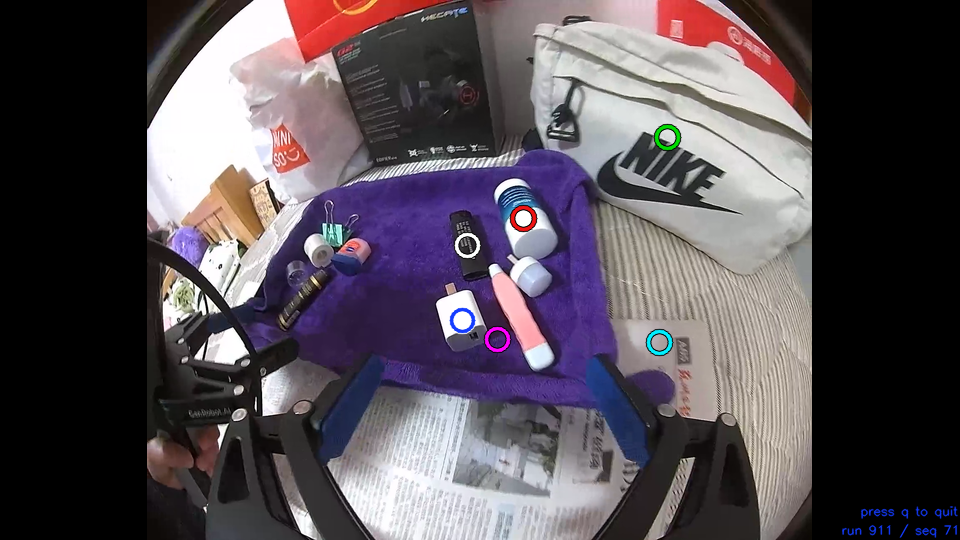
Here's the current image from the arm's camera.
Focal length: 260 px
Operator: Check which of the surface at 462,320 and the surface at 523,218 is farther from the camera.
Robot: The surface at 523,218
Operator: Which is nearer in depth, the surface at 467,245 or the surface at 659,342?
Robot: The surface at 659,342
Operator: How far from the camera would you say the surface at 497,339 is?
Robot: 6.8 inches
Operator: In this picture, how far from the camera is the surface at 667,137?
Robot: 5.8 inches
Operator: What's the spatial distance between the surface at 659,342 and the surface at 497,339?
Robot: 4.7 inches
